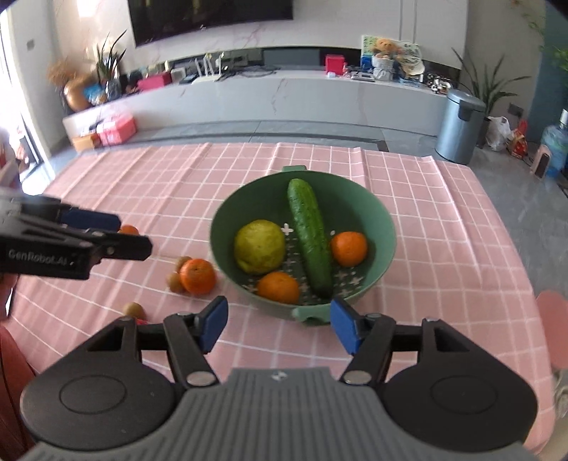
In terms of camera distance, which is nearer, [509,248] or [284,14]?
[509,248]

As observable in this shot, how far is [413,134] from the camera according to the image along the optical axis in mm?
1477

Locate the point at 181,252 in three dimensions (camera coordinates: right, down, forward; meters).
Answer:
(-0.140, 0.019, 0.359)

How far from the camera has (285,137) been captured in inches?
57.76

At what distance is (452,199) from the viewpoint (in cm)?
40.3

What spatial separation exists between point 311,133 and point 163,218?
1.29 meters

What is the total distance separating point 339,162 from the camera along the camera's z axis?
0.50 meters

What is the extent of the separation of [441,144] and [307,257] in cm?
144.7

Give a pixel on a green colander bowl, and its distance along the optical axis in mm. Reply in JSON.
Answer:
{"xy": [382, 216], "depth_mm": 283}

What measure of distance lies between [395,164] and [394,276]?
281 millimetres

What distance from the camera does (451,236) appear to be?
0.35 m

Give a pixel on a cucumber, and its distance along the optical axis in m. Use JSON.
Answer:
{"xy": [309, 236], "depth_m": 0.299}

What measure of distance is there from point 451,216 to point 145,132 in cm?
210.1

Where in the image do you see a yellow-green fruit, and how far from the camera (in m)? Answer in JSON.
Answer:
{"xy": [259, 246], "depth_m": 0.283}

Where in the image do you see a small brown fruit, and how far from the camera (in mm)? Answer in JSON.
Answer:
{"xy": [134, 310], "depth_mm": 273}

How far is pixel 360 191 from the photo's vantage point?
0.31 metres

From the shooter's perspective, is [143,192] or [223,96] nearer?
[143,192]

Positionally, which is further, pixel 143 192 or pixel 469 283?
pixel 143 192

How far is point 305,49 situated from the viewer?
148.5cm

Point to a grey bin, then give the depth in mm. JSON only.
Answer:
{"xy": [460, 126], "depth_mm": 1089}

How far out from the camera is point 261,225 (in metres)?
0.30

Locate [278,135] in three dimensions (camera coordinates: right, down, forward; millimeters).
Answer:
(-10, -614, 1499)
